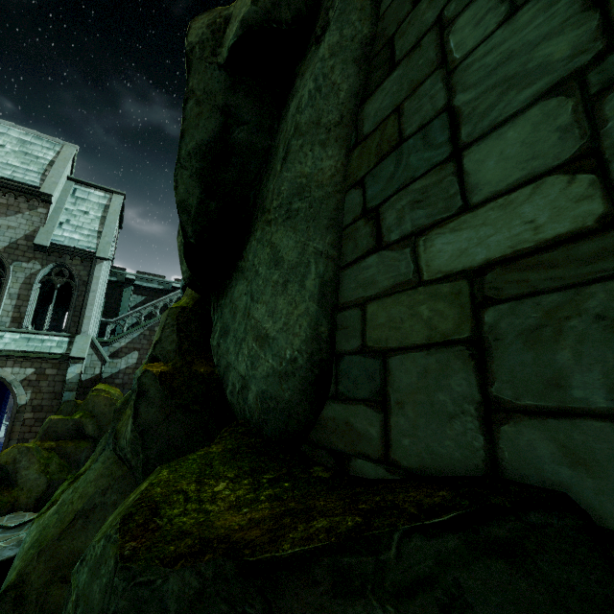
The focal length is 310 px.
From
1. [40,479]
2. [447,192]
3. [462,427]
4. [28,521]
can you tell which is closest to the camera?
[462,427]

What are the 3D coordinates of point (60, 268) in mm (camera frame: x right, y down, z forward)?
(-15267, -2411, 19047)

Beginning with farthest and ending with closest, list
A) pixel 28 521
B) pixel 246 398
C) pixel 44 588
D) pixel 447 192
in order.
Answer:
pixel 28 521 > pixel 44 588 > pixel 246 398 > pixel 447 192

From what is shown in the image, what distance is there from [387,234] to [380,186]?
52 cm

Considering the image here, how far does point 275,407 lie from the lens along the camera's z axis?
3.45m

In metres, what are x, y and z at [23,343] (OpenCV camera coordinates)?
(-15.58, 2.03, 16.88)

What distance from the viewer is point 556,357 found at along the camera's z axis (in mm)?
1504

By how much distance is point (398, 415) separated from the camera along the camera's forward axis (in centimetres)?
225

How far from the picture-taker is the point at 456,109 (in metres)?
2.26

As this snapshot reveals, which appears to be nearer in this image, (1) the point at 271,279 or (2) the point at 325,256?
(2) the point at 325,256

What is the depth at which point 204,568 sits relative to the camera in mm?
1583

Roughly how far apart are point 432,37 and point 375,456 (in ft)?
11.4

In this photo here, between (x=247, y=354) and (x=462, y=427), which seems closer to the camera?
(x=462, y=427)

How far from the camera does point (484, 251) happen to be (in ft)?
6.24

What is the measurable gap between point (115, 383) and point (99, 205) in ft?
41.9

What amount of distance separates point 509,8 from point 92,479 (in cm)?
975

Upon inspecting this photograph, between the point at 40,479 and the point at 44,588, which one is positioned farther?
the point at 40,479

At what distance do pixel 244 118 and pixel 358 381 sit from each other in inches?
175

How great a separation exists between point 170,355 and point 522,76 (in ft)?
23.3

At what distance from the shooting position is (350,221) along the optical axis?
3160 millimetres

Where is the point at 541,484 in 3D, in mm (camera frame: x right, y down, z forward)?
(1127, 851, 1476)

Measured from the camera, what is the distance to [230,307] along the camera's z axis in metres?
4.60

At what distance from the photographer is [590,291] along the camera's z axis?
4.71 ft
